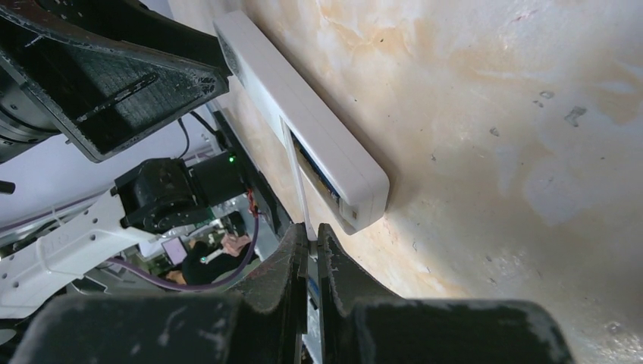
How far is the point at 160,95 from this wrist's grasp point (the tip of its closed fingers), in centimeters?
11.2

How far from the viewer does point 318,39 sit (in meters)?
0.138

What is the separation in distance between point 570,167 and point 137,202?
1.360 ft

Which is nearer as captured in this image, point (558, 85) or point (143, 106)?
point (558, 85)

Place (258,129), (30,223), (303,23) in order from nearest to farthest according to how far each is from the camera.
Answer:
1. (303,23)
2. (258,129)
3. (30,223)

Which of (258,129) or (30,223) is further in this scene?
(30,223)

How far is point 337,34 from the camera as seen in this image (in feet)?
0.408

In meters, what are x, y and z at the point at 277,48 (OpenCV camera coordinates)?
(-0.025, -0.076, 0.183)

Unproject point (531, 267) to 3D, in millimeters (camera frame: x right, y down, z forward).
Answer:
(57, 23, 89)

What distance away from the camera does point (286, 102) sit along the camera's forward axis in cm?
15.1

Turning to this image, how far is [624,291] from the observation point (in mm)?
69

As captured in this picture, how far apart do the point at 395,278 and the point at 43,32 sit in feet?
0.683

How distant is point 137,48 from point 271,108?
0.249 ft

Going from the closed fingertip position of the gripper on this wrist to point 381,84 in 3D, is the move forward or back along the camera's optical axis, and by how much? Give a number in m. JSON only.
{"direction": "back", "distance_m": 0.035}

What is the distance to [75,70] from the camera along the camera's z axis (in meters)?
0.167

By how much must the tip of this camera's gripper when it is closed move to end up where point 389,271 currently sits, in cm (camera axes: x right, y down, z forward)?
(4.1, 2.7, 2.9)

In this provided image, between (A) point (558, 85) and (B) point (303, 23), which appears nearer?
(A) point (558, 85)

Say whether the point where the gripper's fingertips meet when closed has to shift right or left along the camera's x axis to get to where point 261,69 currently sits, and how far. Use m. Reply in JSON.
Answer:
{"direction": "left", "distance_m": 0.026}

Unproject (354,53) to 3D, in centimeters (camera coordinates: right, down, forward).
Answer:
(1.2, -4.8, 12.0)

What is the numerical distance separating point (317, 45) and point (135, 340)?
0.134m

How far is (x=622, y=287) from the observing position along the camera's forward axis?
6.9 centimetres

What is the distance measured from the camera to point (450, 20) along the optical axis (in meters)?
0.079

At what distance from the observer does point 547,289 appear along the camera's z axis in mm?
87

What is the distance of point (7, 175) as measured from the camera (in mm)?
595

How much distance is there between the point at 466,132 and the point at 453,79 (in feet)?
0.048

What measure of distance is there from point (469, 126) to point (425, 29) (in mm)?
28

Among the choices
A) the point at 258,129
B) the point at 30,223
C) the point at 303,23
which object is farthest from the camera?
the point at 30,223
